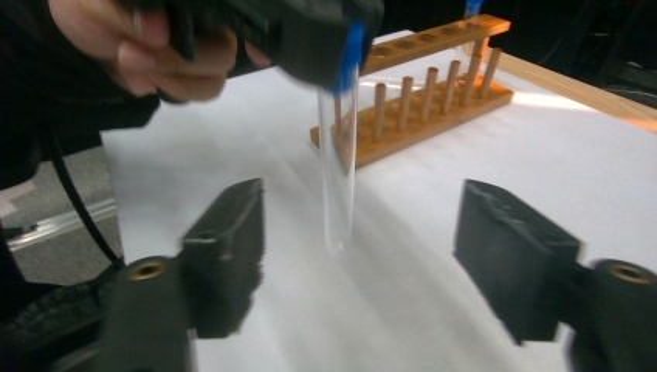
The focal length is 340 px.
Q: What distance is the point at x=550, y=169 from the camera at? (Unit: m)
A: 0.313 m.
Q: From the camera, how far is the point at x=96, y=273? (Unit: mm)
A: 1024 mm.
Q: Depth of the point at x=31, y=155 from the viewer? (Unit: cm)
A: 31.4 cm.
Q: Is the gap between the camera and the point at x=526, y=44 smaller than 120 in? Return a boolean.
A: True
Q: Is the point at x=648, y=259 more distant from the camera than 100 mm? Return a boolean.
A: True
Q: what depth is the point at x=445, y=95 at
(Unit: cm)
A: 34.8 cm.
